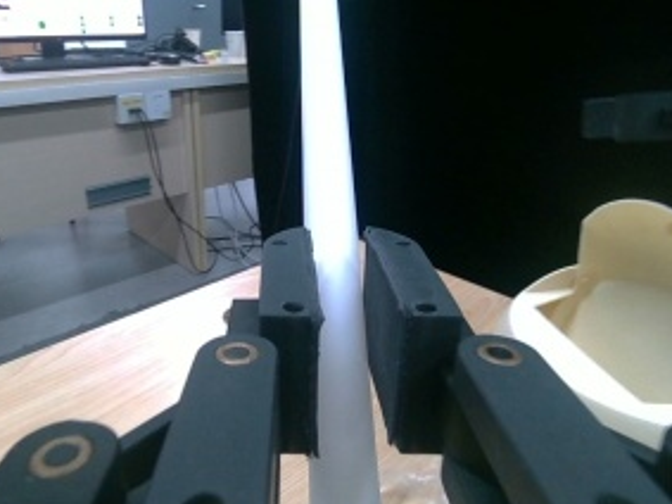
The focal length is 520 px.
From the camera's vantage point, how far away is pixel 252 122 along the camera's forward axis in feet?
4.88

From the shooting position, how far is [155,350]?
486 millimetres

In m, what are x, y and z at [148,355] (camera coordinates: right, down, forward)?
(-0.180, 0.099, 0.480)

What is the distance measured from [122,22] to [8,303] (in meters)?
1.03

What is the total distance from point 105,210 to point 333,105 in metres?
1.54

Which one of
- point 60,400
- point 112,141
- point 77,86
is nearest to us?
point 60,400

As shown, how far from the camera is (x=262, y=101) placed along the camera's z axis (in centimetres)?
146.1

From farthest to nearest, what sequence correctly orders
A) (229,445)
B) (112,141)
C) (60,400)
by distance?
1. (112,141)
2. (60,400)
3. (229,445)

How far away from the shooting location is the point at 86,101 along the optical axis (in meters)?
1.37

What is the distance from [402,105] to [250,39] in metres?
0.45

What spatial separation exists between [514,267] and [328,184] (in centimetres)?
122.6

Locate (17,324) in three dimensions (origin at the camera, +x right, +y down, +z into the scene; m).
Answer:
(-0.986, 0.225, 1.504)

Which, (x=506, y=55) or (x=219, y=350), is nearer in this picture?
(x=219, y=350)

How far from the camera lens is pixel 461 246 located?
4.562 ft

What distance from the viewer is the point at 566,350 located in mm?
245

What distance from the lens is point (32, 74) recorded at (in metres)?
1.32

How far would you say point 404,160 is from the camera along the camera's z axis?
1.46 m

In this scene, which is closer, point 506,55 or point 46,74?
point 506,55

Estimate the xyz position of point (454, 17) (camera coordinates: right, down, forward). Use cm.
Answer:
(27.7, -55.2, 123.9)

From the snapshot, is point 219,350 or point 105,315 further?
point 105,315

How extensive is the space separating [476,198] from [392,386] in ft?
4.23

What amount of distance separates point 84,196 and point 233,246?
67.9 cm

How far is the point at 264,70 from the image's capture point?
1420 mm
